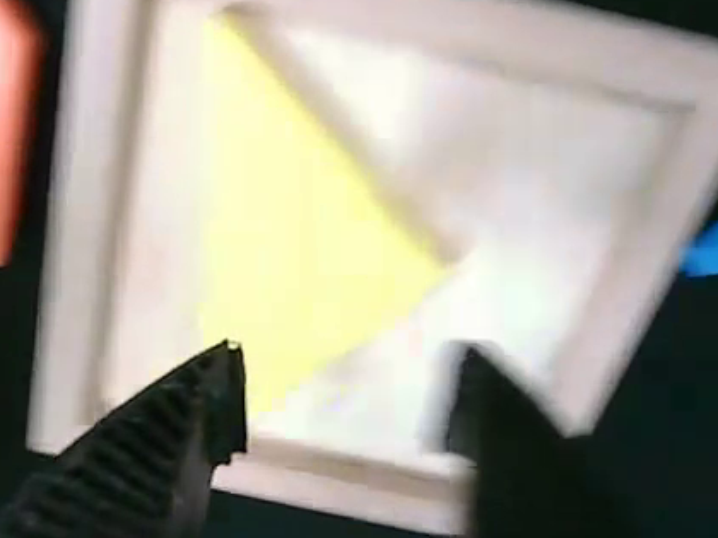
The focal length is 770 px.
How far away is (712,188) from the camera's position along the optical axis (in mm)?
160

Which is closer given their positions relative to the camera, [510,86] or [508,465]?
[508,465]

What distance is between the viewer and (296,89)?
15.0 cm

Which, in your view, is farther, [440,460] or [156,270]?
[440,460]

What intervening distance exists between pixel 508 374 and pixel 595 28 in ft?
0.220

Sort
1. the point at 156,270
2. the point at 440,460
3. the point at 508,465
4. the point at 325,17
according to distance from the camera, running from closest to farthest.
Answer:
1. the point at 508,465
2. the point at 325,17
3. the point at 156,270
4. the point at 440,460

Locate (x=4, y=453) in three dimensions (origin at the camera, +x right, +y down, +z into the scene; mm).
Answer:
(-92, 48, 196)

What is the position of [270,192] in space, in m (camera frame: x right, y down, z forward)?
(-0.018, -0.016, 0.159)

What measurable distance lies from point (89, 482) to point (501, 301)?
0.102 meters

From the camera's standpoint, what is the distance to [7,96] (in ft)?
0.496

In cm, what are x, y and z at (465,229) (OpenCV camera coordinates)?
(2.2, -0.8, 16.4)

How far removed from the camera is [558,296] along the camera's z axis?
171 mm

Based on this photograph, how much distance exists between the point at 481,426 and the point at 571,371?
7.4 cm

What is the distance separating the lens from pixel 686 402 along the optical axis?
7.45 inches

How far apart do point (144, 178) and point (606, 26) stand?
9.4 centimetres

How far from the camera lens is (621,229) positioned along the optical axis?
0.536ft

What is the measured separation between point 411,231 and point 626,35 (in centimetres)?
5.4

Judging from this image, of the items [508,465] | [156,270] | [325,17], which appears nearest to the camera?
[508,465]

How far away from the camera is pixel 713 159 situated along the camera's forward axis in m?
0.156

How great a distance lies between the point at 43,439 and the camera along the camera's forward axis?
18.5 cm

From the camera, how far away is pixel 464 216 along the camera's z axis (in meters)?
0.163

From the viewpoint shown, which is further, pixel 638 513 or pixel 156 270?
pixel 638 513

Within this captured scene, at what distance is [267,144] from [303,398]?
0.064 metres
